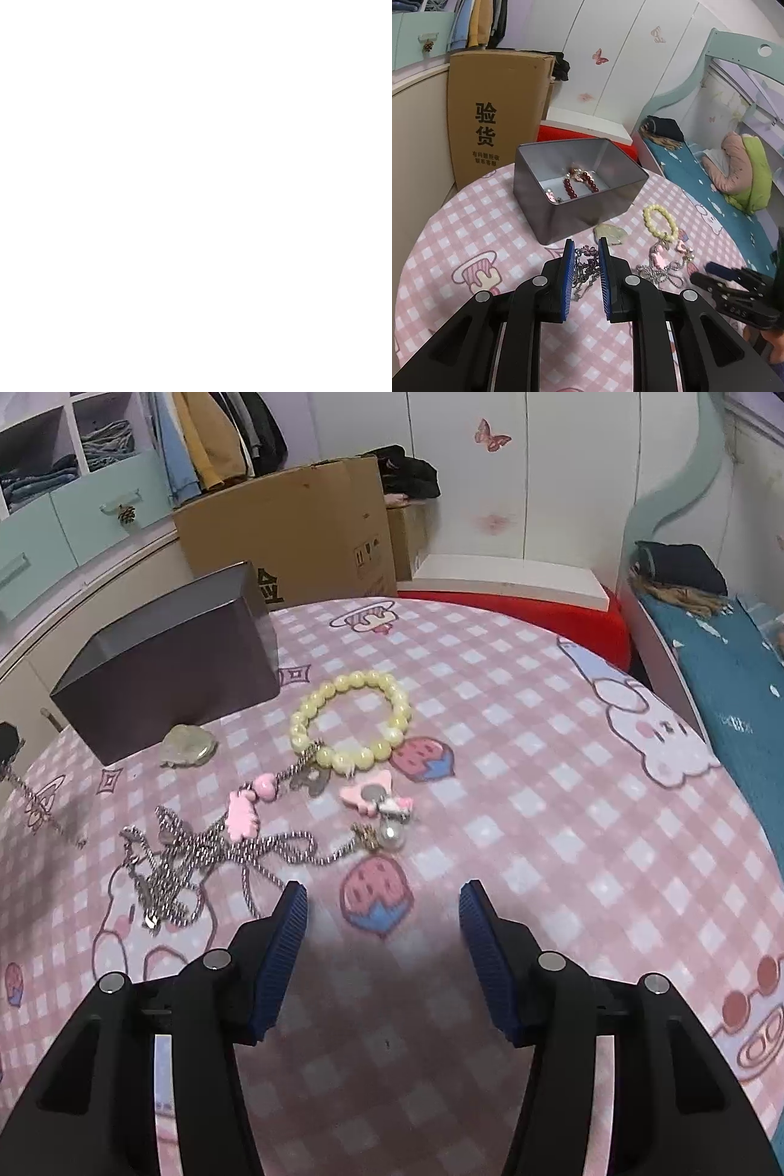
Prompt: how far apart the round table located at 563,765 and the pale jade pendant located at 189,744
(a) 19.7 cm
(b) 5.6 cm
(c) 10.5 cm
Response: (a) 19.7 cm

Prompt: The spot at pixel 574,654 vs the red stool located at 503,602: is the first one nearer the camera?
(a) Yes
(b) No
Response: (a) Yes

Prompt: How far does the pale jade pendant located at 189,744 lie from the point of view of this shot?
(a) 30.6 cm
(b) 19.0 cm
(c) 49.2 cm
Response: (b) 19.0 cm

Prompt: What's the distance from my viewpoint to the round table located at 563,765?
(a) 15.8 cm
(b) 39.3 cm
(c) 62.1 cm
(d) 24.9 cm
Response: (a) 15.8 cm

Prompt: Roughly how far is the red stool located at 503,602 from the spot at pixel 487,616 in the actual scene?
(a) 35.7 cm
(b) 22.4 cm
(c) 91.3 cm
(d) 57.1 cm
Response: (c) 91.3 cm

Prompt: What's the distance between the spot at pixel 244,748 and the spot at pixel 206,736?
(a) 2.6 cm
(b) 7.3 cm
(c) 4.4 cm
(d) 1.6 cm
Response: (a) 2.6 cm

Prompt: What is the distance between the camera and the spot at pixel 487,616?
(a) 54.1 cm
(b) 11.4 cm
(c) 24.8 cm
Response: (c) 24.8 cm

